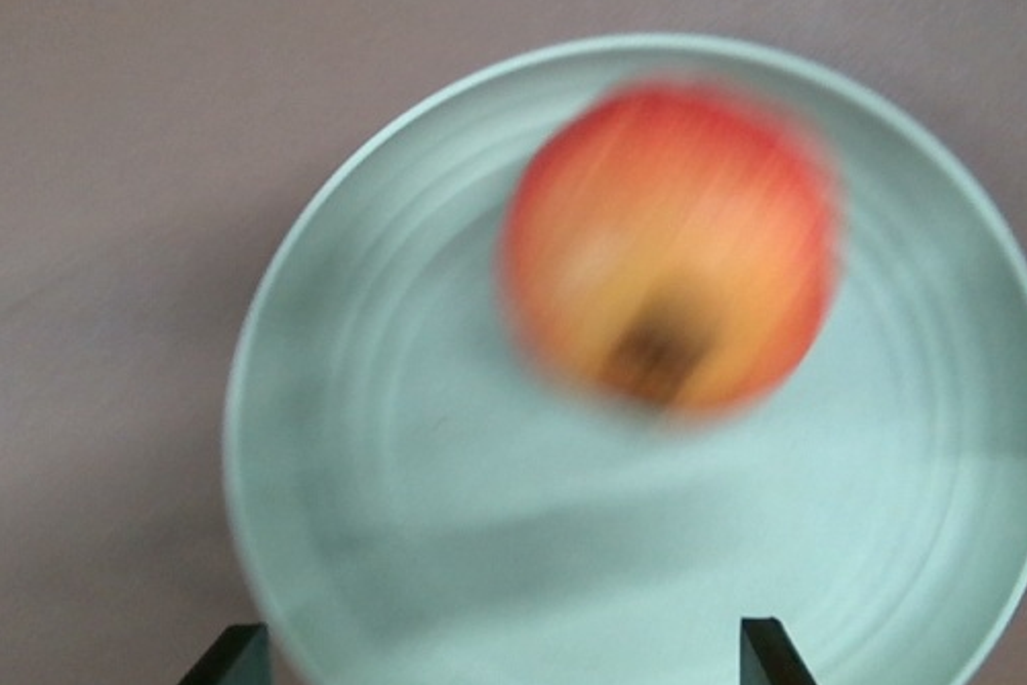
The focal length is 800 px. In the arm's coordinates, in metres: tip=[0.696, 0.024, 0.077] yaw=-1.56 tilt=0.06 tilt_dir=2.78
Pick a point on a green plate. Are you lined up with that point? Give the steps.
Green plate: at (505, 569)
Spot straight below the gripper: (525, 498)
Error right in the picture ≈ -0.006 m
Error up in the picture ≈ -0.023 m
Picture right, in the arm's axes = (cos(yaw), sin(yaw)) = (cos(-1.56), sin(-1.56)) = (0.011, -1.000)
Picture up, in the arm's axes = (-sin(yaw), cos(yaw)) = (1.000, 0.011)
Move = error right × picture right + error up × picture up = -0.006 × (0.011, -1.000) + (-0.023) × (1.000, 0.011) = (-0.023, 0.006) m
Goal = tip + move = (0.696, 0.024) + (-0.023, 0.006) = (0.673, 0.030) m
Length of the move = √((-0.023)² + 0.006²) = 0.024 m
Lined up (within 0.02 m)? 0.024 ≥ 0.02, so no
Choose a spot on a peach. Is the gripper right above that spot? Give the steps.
Peach: at (669, 234)
Spot straight below the gripper: (525, 498)
Error right in the picture ≈ 0.034 m
Error up in the picture ≈ 0.081 m
Picture right, in the arm's axes = (cos(yaw), sin(yaw)) = (cos(-1.56), sin(-1.56)) = (0.011, -1.000)
Picture up, in the arm's axes = (-sin(yaw), cos(yaw)) = (1.000, 0.011)
Move = error right × picture right + error up × picture up = 0.034 × (0.011, -1.000) + 0.081 × (1.000, 0.011) = (0.081, -0.033) m
Goal = tip + move = (0.696, 0.024) + (0.081, -0.033) = (0.777, -0.009) m
Length of the move = √(0.081² + (-0.033)²) = 0.087 m
Lined up (within 0.02 m)? 0.087 ≥ 0.02, so no
